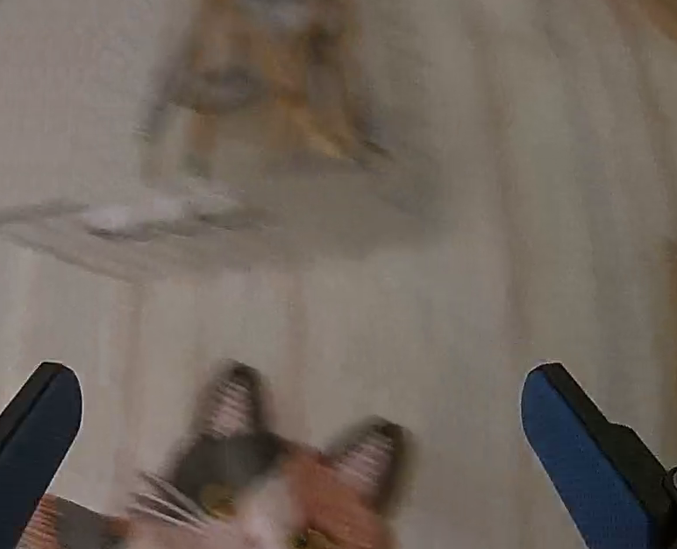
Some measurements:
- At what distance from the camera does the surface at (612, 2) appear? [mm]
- ~235 millimetres.
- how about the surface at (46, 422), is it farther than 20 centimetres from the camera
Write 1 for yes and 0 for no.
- 0
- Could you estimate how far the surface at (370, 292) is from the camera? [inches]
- ~9 inches.
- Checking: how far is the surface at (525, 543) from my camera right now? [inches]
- ~8 inches.
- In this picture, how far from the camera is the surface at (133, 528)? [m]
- ~0.21 metres.
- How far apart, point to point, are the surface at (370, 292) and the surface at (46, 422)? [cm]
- ~15 centimetres.
